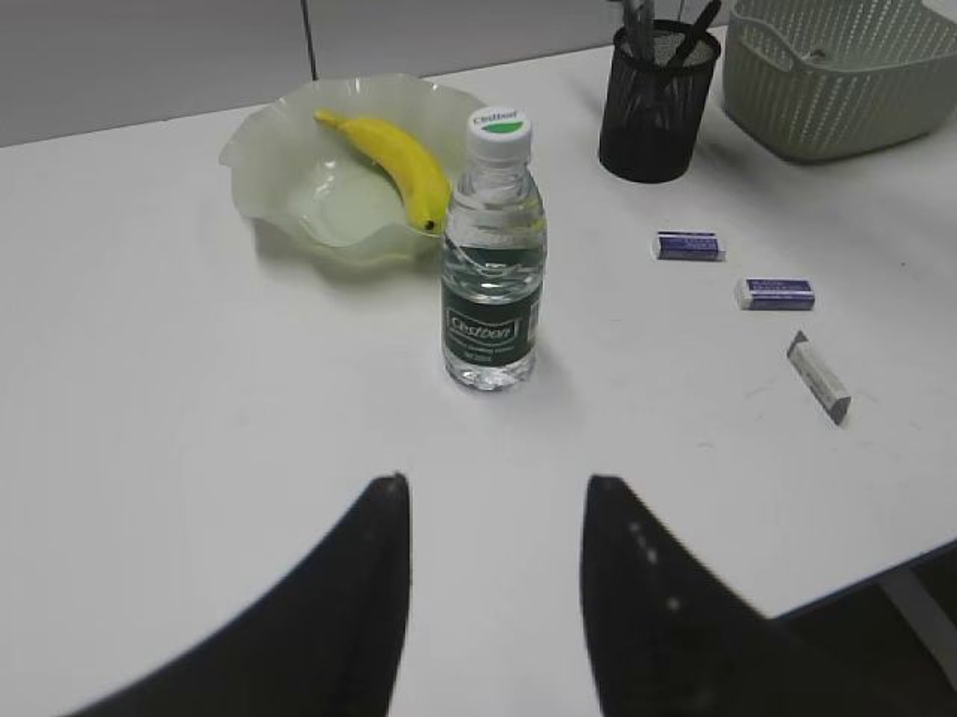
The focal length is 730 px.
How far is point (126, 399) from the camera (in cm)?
44.1
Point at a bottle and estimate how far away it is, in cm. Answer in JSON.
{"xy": [494, 253], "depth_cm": 37.4}
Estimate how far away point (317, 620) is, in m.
0.076
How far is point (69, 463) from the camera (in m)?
0.410
